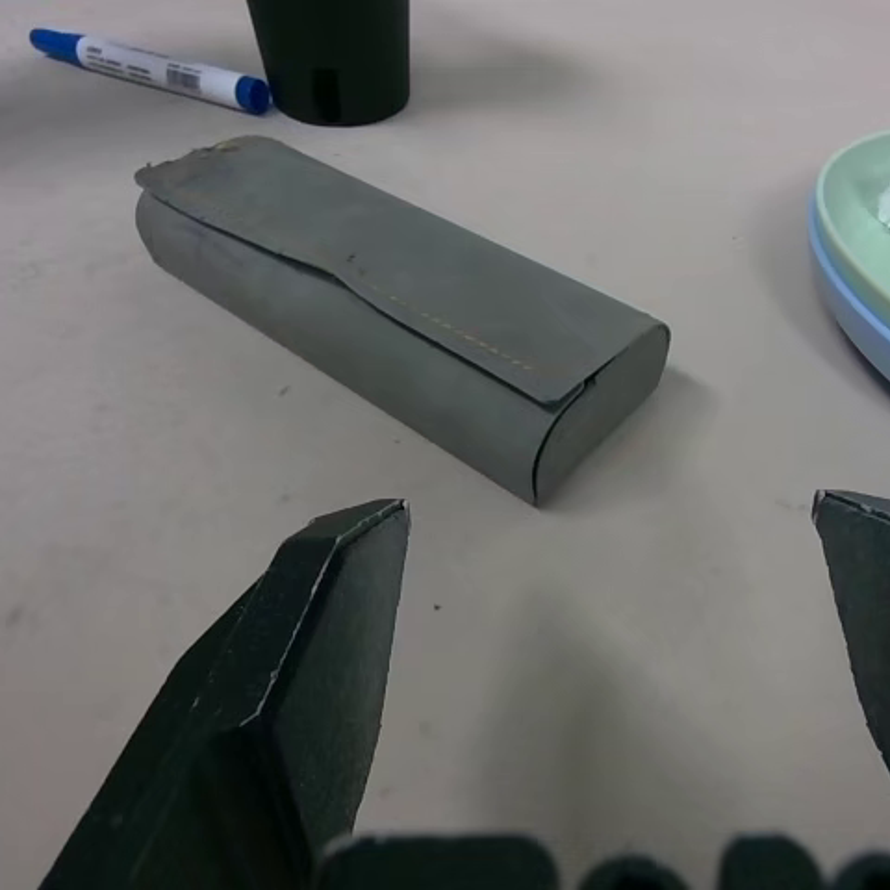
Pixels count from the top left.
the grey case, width approx. 5.3 centimeters
